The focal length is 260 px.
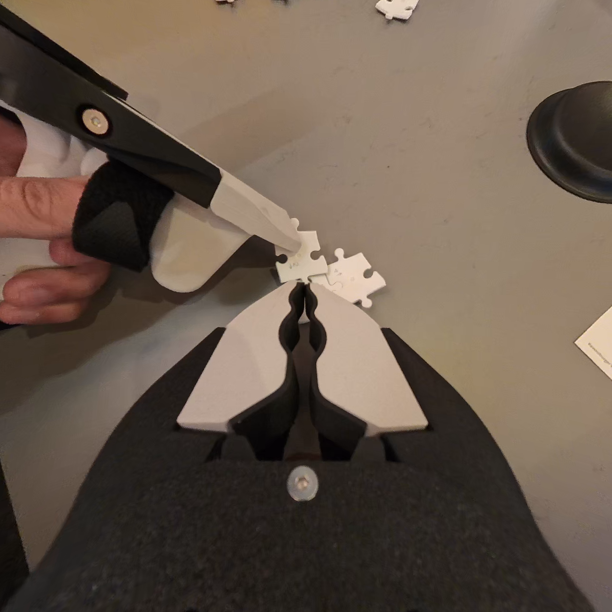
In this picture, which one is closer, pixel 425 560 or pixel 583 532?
pixel 425 560

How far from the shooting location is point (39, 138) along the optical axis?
94mm

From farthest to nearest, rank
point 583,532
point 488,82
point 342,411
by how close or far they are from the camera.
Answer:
point 488,82 > point 583,532 > point 342,411

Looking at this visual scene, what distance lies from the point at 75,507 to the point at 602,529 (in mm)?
214

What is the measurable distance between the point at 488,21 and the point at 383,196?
0.583ft

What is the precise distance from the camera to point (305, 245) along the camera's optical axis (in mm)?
148

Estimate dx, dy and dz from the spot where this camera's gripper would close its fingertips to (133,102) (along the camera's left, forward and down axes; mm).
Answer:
(126, 45, -139)

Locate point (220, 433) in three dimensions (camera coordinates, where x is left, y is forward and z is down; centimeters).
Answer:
(2.1, 6.2, 3.1)

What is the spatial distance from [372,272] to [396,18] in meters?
0.21

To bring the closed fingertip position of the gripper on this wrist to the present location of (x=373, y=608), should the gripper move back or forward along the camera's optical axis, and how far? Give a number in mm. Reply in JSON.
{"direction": "back", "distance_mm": 107}

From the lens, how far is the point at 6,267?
4.16 inches

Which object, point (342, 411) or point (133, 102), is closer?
point (342, 411)

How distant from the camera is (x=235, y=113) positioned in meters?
0.18

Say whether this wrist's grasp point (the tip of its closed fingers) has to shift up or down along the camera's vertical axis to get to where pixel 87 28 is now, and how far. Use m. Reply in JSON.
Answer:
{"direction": "up", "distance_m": 0.211}

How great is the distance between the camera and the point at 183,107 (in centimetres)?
18.6

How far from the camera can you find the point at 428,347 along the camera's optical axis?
0.15 meters

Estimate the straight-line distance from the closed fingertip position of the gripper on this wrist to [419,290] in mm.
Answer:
70

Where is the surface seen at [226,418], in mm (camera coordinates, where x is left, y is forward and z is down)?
(20, 64, 28)

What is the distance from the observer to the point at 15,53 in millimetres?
63

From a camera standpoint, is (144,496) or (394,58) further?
(394,58)

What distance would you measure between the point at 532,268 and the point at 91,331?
0.27 m

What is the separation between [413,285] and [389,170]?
0.267 feet

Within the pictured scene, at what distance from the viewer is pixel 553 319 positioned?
0.486 feet

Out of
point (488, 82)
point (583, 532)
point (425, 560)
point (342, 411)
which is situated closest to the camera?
point (425, 560)

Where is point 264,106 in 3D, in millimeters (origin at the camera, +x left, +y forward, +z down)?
(30, 186, -144)

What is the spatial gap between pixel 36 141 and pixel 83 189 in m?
0.03

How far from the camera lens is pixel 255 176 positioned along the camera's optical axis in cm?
17.3
